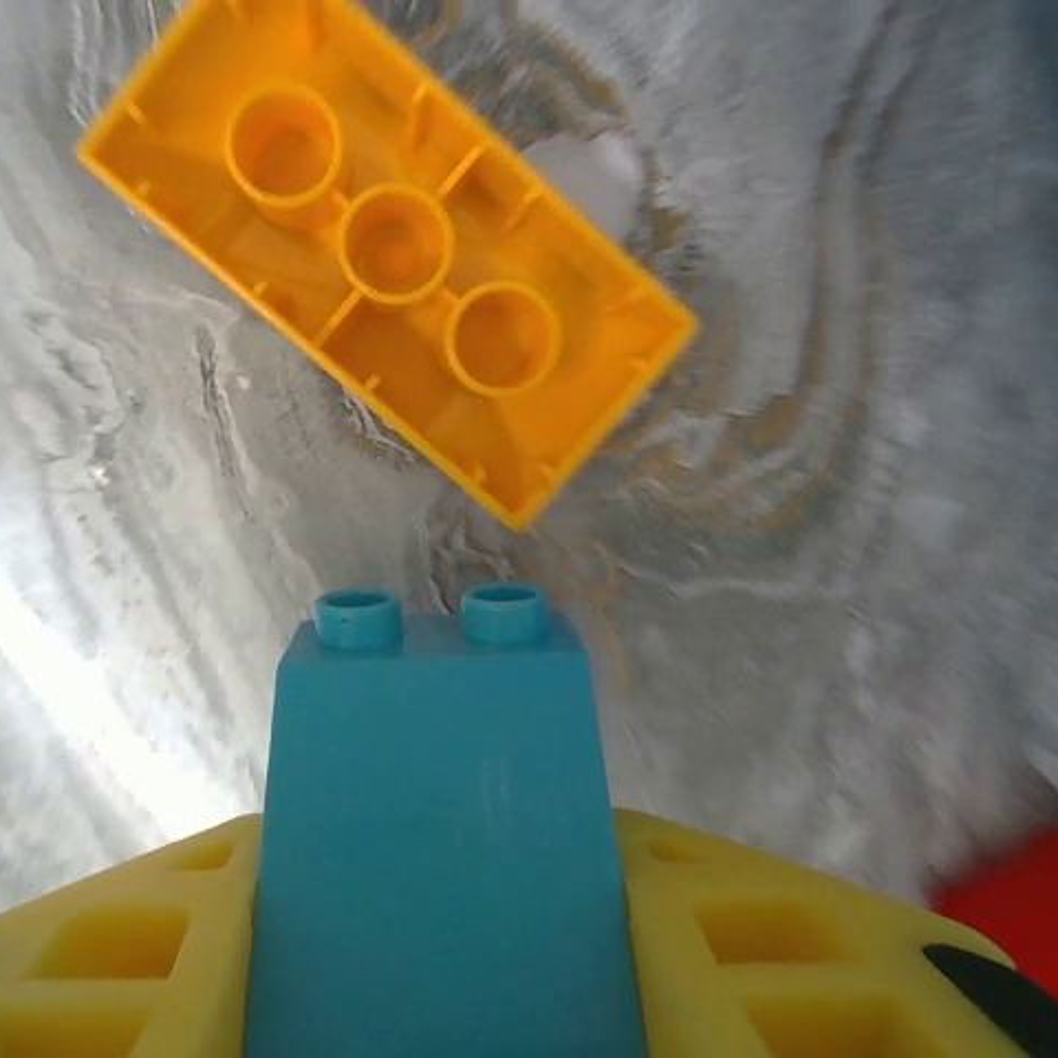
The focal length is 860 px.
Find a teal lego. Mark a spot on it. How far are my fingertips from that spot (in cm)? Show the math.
Where the fingertips would meet: at (442, 855), depth ≈ 9.3 cm
Teal lego: at (441, 904), depth ≈ 7.5 cm
Ahead = object depth - fingertip depth = 7.5 - 9.3 = -1.8 cm
Right of the fingertips ≈ 0.0 cm
Down from the fingertips ≈ -0.3 cm
Straight-line distance = √(ahead² + right² + down²) = √((-1.8)² + 0.0² + (-0.3)²) = 1.8 cm
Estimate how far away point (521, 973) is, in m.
0.072
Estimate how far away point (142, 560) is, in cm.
12.1
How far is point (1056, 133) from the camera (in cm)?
11.7
